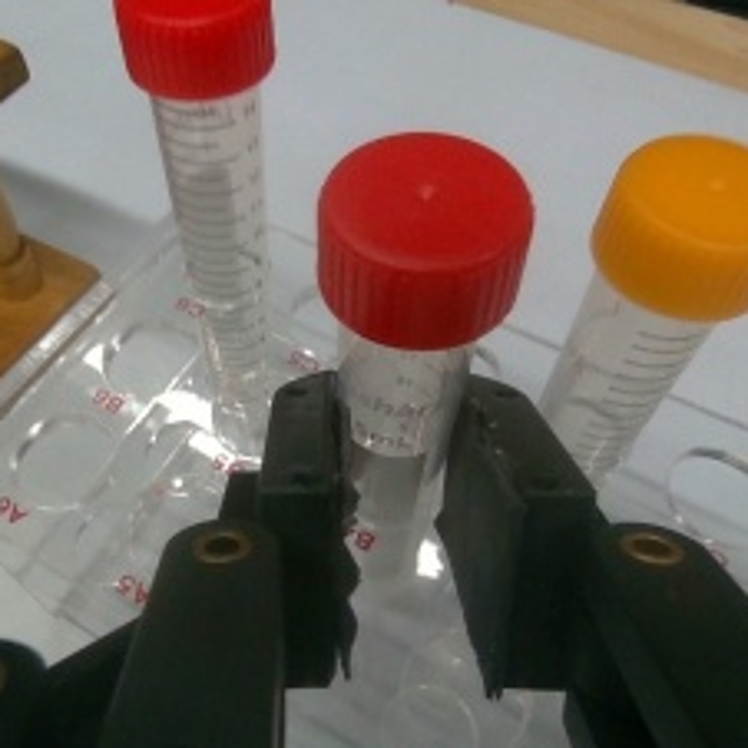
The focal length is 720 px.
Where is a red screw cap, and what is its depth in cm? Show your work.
Location: (425, 196)
Endpoints: (425, 134), (425, 349)
Span in pixels = 349 - 134 = 215 px
True span ~ 1.8 cm
Depth = focal length * true span / span in pixels = 720 * 1.8 / 215 = 6.0 cm
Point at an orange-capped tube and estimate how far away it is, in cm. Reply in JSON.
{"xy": [703, 220], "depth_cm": 7.7}
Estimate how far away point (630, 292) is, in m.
0.085
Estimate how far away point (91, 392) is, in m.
0.125
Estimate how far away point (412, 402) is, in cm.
7.5
